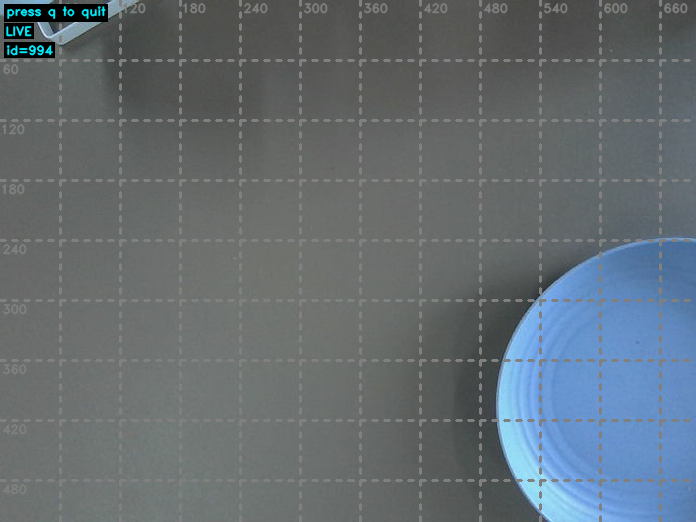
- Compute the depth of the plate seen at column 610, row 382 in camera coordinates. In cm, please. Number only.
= 35.3
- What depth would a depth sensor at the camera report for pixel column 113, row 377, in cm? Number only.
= 39.0
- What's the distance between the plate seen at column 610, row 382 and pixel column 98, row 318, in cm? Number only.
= 37.8
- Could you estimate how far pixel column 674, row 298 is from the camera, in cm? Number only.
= 34.5
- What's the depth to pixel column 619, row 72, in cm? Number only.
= 34.7
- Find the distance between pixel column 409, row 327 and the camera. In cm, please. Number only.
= 37.0
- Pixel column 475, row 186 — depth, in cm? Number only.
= 35.9
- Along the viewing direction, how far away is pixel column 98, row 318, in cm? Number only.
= 38.8
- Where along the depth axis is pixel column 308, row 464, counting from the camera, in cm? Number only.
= 38.2
